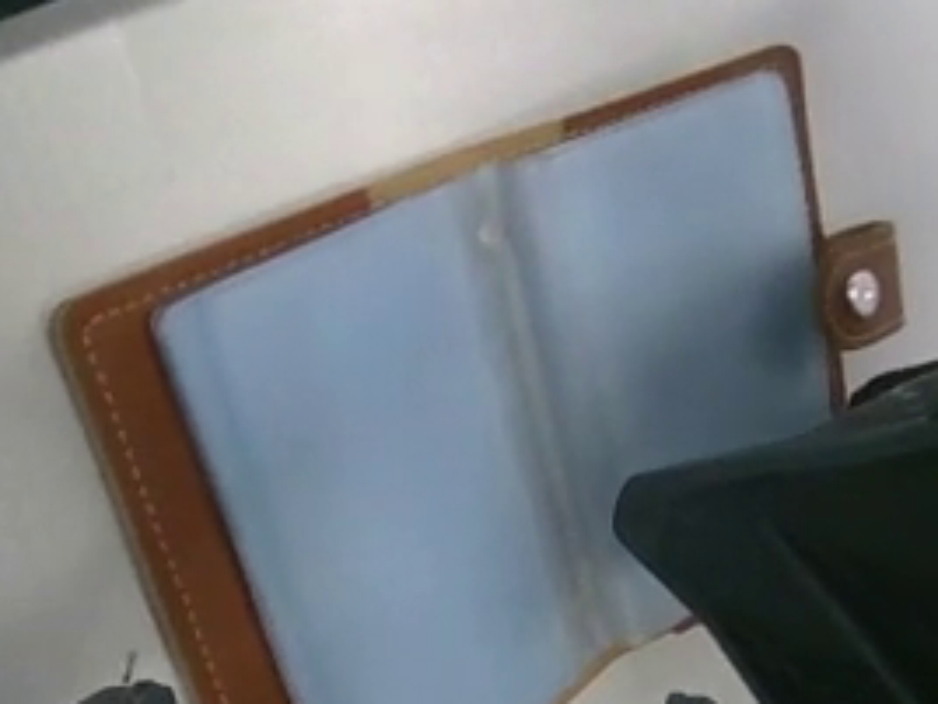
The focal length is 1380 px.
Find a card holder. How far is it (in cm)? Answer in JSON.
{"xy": [376, 415], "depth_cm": 22.4}
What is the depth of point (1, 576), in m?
0.192
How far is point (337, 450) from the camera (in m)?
0.219
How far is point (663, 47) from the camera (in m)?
0.263
